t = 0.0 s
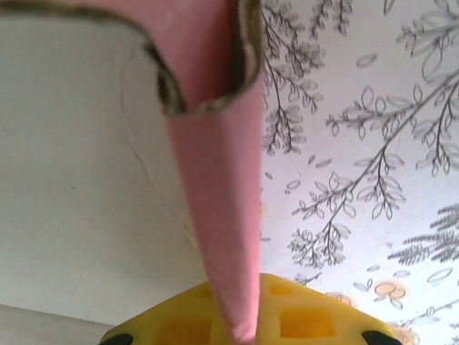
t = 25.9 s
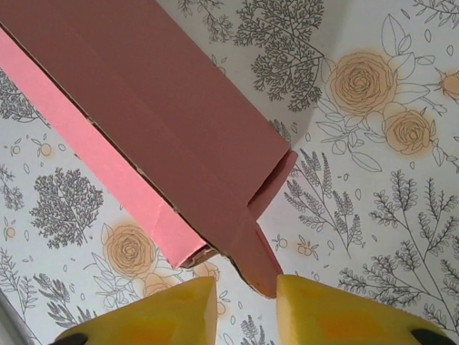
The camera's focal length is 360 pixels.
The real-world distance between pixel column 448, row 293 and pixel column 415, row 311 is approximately 23 mm.
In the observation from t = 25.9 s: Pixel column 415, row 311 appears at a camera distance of 220 mm.
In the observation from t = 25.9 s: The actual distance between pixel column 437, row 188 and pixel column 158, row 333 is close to 198 mm.
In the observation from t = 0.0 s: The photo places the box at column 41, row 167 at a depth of 124 mm.
